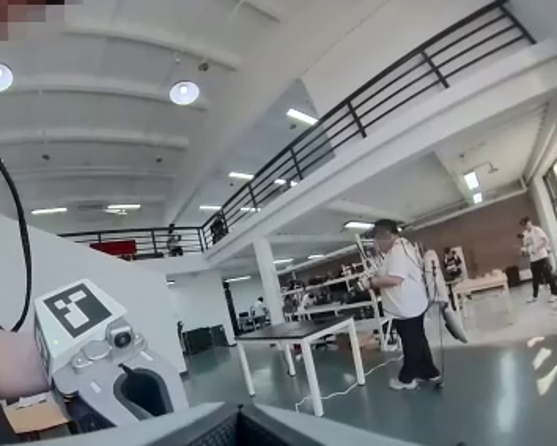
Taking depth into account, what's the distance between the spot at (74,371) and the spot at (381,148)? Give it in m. 3.25 metres
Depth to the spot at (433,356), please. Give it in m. 2.18 metres
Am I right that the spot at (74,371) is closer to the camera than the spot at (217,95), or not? Yes
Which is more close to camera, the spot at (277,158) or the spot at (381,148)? The spot at (381,148)
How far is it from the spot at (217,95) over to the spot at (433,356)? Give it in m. 6.16 metres
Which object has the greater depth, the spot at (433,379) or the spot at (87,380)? The spot at (433,379)
